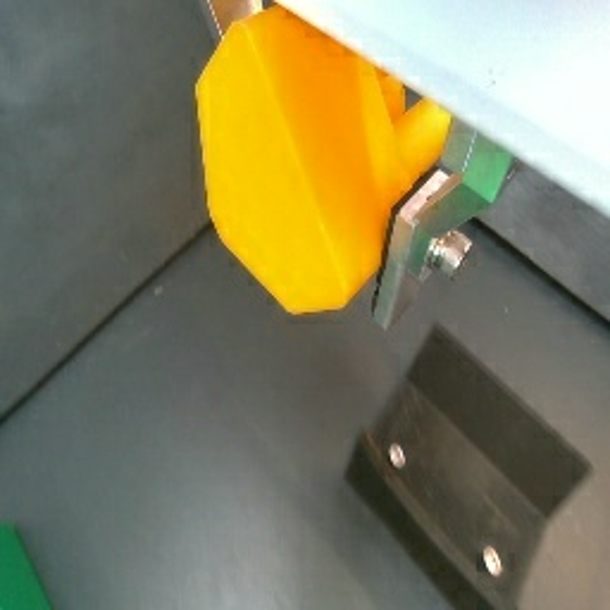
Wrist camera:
Question: which one is more distant the spot at (606, 296) or the spot at (218, 477)
Answer: In terms of distance to the camera, between the spot at (606, 296) and the spot at (218, 477) the larger belongs to the spot at (606, 296).

Question: Which is closer to the camera if you compare the spot at (391, 146) and the spot at (39, 218)?
Answer: Between the spot at (391, 146) and the spot at (39, 218), the one more in the foreground is the spot at (391, 146).

Question: In this image, which is closer: the spot at (127, 191) or the spot at (198, 496)?
Answer: Between the spot at (198, 496) and the spot at (127, 191), the nearer to the camera turns out to be the spot at (198, 496).

Question: What distance separates the spot at (39, 218) from the spot at (425, 561)?
Answer: The direct distance between the spot at (39, 218) and the spot at (425, 561) works out to 33.3cm.

Question: How much distance separates the camera from the spot at (425, 561)?
Answer: The depth at the spot at (425, 561) is 24.0cm.

